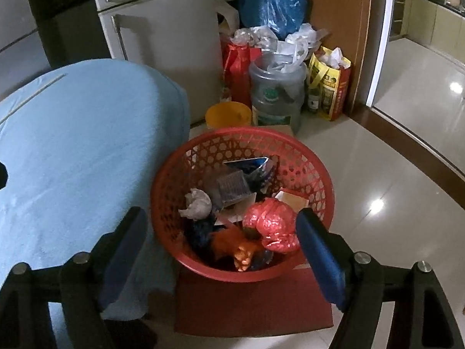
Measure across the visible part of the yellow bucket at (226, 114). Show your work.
Actual size ≈ 20.7 cm
Opposite edges: (205, 116), (251, 112)
Size in pixels = √((251 − 205)² + (116 − 112)²) = 46 px
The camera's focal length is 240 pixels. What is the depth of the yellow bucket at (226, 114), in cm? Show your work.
Depth = focal length × actual size / size in pixels = 240 × 20.7 / 46 = 108.0 cm
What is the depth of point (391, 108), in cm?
132.1
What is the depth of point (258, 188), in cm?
40.8
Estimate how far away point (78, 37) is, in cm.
124.7
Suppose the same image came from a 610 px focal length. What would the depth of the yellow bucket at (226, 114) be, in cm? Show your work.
Depth = focal length × actual size / size in pixels = 610 × 20.7 / 46 = 274.5 cm
